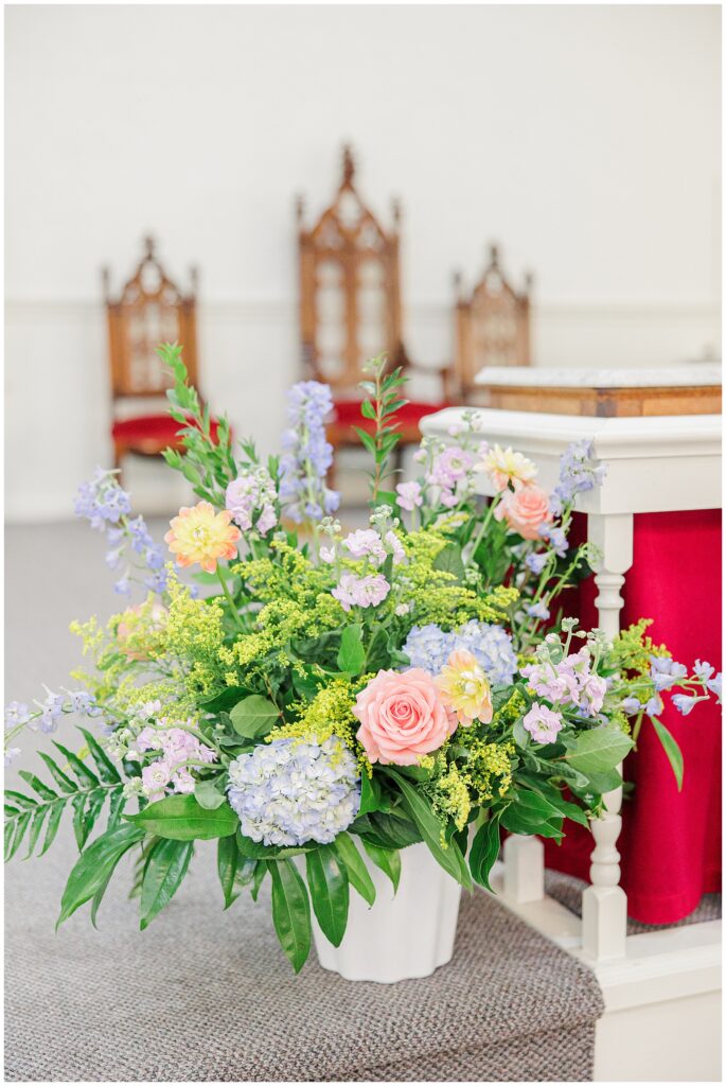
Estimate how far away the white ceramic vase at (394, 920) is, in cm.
134.1
